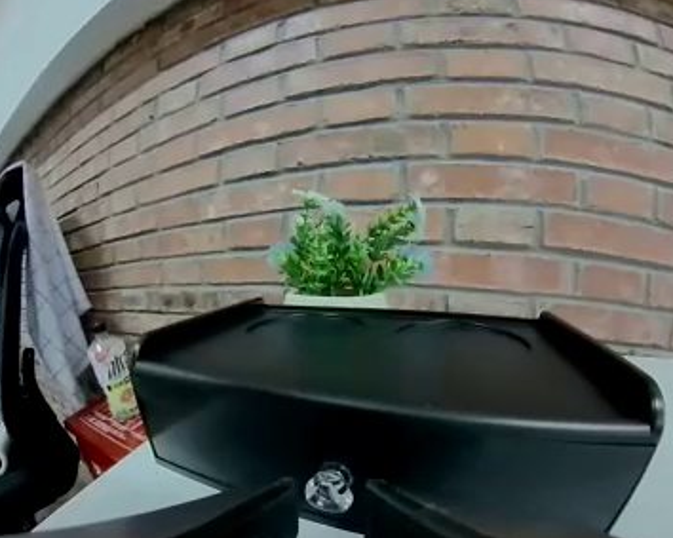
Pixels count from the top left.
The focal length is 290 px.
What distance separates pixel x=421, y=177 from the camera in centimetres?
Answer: 40.6 cm
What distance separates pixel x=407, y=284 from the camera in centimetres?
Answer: 42.0 cm
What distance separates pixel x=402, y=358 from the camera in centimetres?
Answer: 13.9 cm
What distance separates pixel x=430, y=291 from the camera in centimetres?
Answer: 41.0 cm
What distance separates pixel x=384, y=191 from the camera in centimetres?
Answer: 42.3 cm
